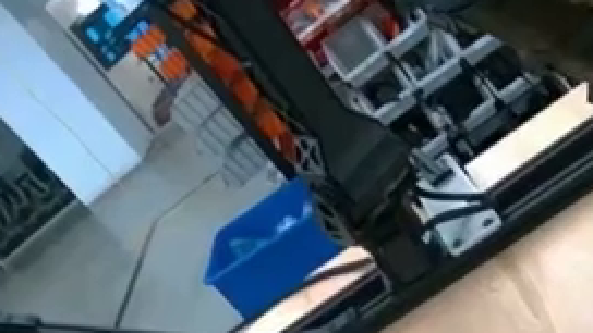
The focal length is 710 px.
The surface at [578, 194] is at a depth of 59.6 centimeters.
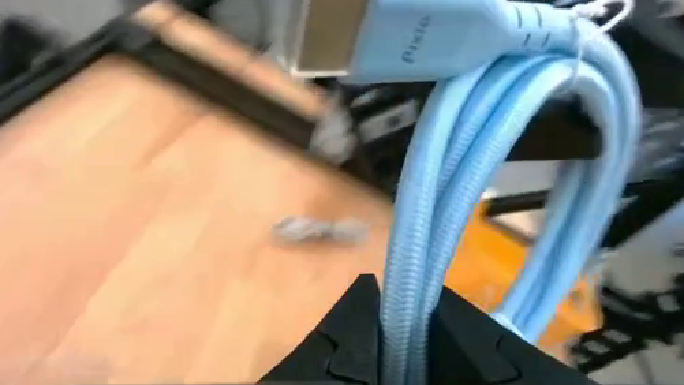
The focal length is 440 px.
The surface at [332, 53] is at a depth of 7.0 centimeters.
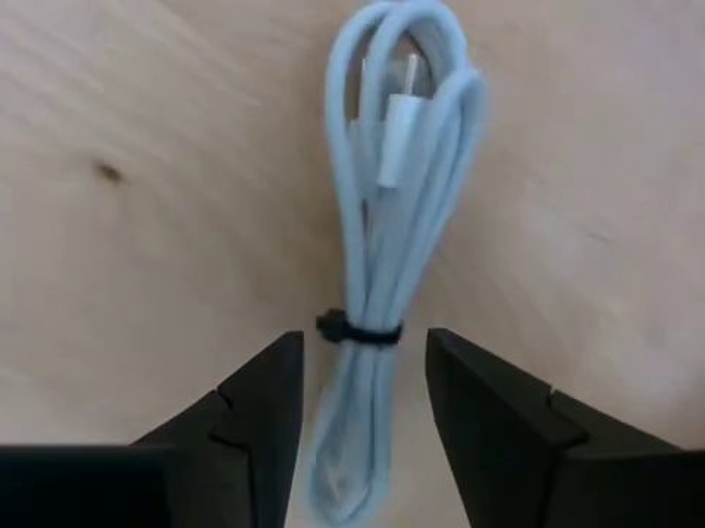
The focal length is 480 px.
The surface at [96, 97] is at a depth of 9.2 centimeters.
